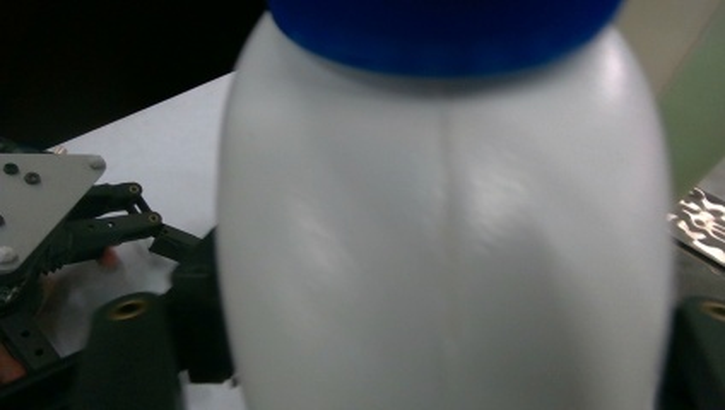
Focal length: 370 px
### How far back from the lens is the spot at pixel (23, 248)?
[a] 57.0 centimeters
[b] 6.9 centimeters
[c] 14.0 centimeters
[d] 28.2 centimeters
c

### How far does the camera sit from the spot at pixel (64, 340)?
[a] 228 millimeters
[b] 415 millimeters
a

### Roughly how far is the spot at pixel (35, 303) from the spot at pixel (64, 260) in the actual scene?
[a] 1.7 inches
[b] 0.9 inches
b

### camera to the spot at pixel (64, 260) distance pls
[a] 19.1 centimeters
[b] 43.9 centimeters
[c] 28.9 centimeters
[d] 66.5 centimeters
a

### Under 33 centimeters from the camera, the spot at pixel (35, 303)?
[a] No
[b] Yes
b

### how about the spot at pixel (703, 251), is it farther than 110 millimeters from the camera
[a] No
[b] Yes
b

